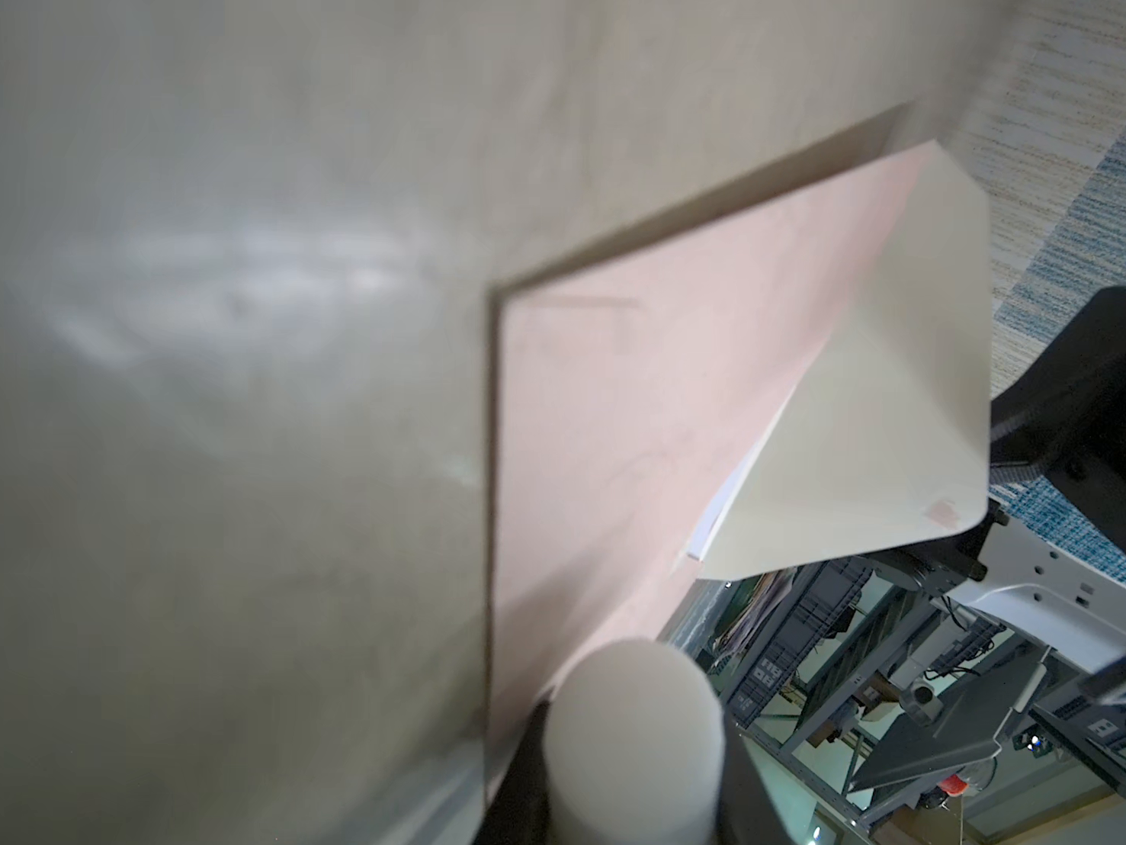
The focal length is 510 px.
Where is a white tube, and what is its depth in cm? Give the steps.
Pixel: (634, 725)
Opposite edges: (547, 771), (721, 771)
Apparent span = 721 - 547 = 174 px
Actual span ≈ 2.1 cm
Distance from the camera = focal length × actual span / apparent span = 510 × 2.1 / 174 = 6.2 cm
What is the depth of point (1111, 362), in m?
0.15
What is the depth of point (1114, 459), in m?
0.17
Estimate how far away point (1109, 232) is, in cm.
51.2
